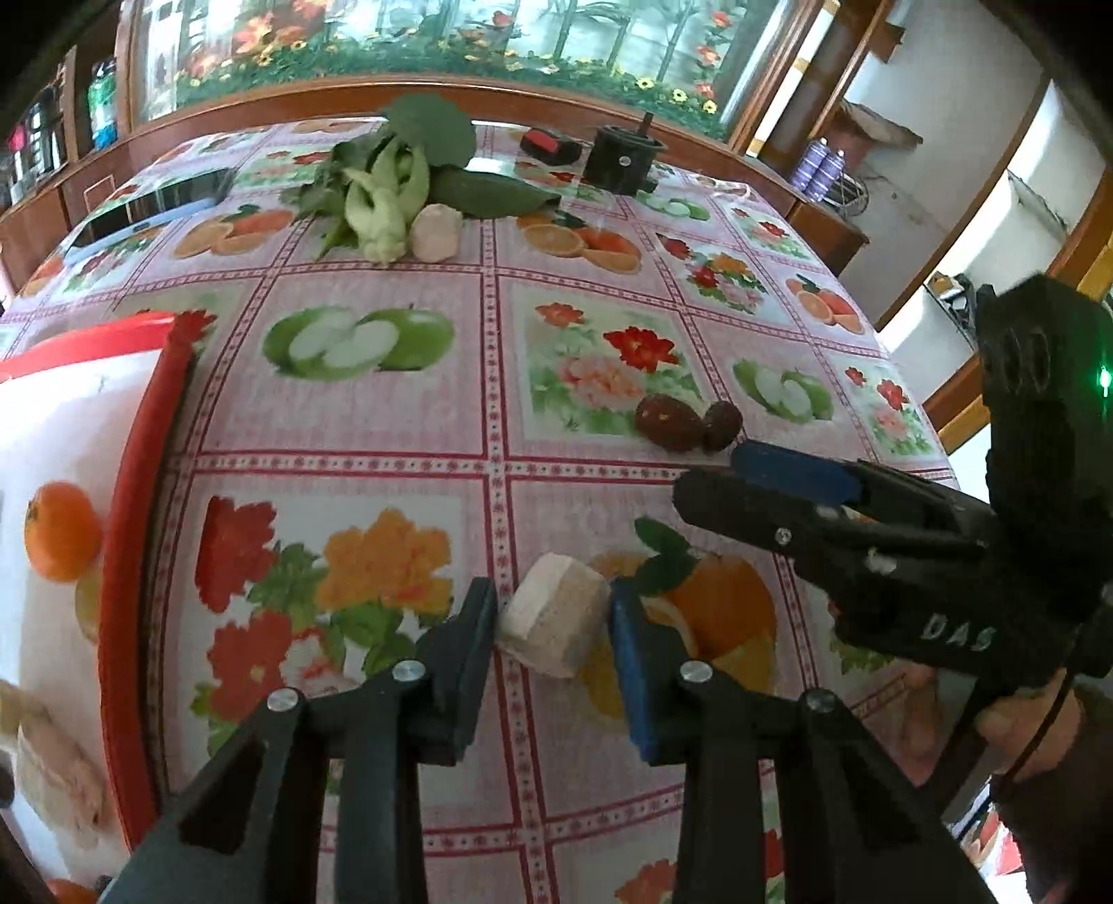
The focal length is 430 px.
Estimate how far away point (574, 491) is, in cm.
15.5
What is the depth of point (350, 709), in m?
0.062
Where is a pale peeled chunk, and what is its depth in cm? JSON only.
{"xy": [554, 616], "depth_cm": 10.4}
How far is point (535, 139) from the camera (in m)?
0.321
